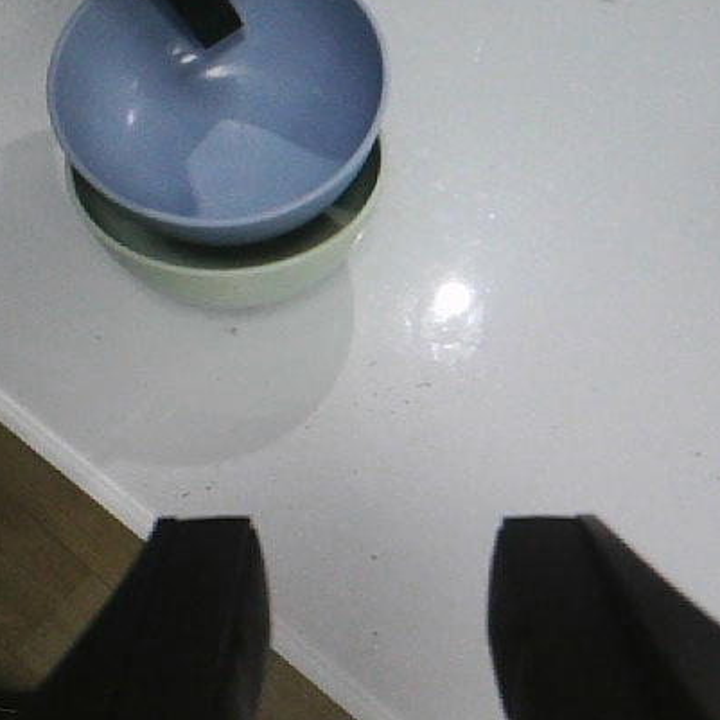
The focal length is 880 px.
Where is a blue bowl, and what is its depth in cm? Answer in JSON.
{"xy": [228, 142], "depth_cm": 41.7}
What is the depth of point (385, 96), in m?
0.350
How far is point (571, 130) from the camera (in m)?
0.472
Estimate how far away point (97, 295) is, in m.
0.408
